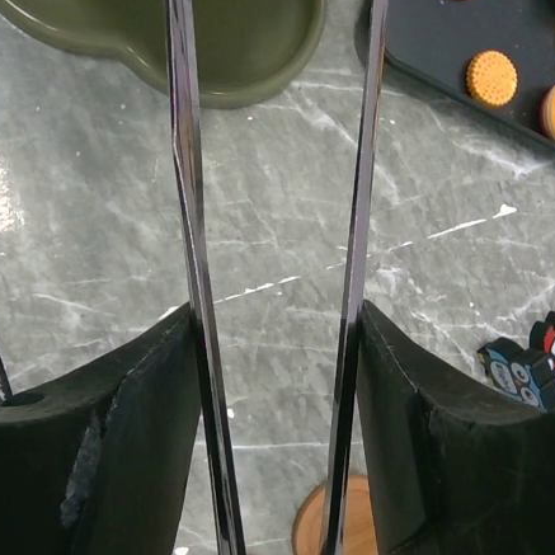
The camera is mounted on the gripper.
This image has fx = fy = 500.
- Should someone behind the camera, looking the same way, grab the orange cookie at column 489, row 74 with their right or left hand if they want to reach across their body?
- left
- If the image gets a direction arrow showing which way the orange cookie must move to reach the gripper, does it point left or right?
- left
